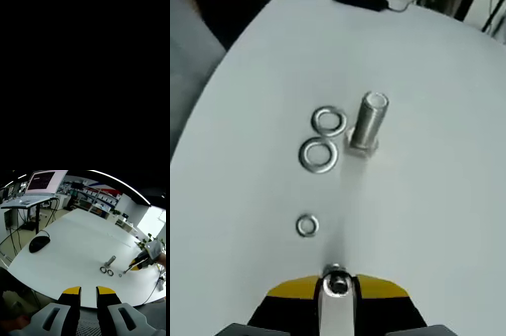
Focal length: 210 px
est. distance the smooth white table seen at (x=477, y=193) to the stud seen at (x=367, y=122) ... 0.148 meters
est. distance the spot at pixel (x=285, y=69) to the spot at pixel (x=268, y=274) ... 0.226 meters
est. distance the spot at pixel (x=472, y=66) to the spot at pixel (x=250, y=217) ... 0.397 meters
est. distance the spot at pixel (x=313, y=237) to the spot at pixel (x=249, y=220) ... 0.059 meters
